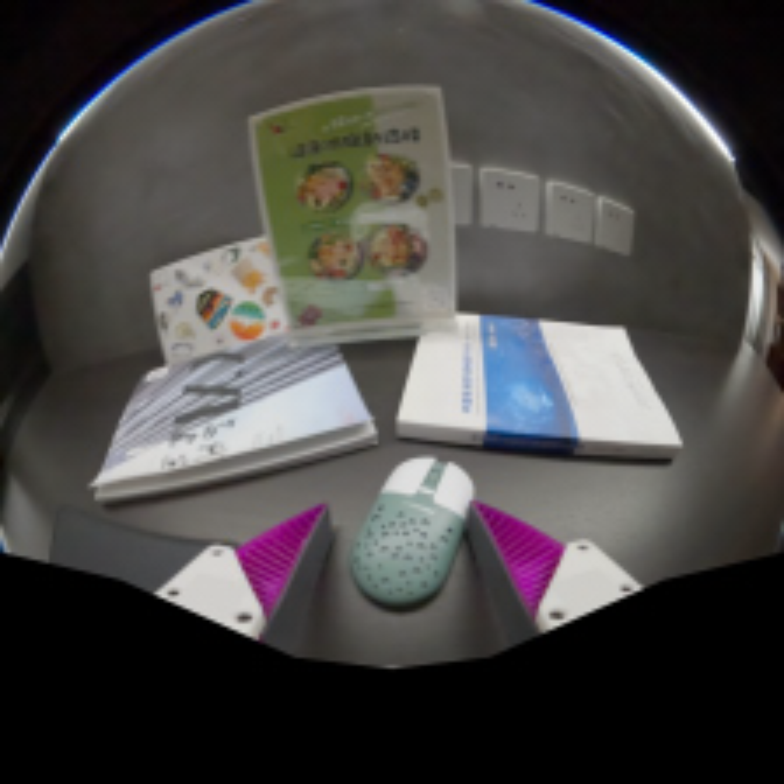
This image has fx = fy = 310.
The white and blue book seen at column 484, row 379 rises 3 centimeters from the table.
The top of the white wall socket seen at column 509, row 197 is 23 centimeters above the table.
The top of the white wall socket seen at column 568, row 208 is 23 centimeters above the table.
